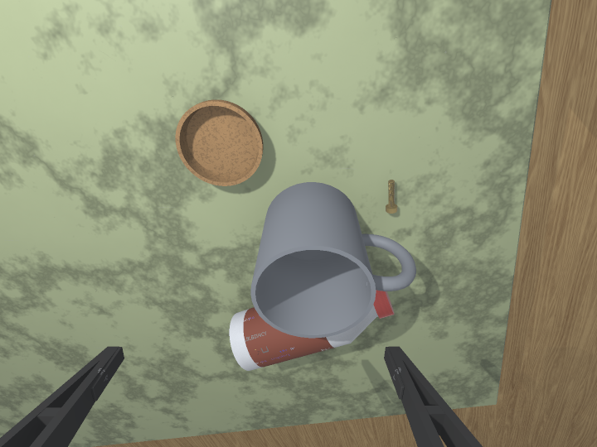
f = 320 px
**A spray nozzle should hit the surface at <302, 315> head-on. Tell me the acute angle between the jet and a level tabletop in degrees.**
0

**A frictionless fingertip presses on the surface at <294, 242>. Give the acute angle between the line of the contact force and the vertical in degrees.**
90

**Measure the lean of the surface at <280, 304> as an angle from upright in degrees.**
0

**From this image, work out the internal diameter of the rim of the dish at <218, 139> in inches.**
2.2

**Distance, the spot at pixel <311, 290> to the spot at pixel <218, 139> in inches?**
5.5

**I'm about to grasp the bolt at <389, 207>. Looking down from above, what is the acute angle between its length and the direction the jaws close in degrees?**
80

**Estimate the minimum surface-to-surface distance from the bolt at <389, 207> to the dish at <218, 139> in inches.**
4.0

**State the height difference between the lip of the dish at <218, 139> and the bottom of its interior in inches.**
0.5

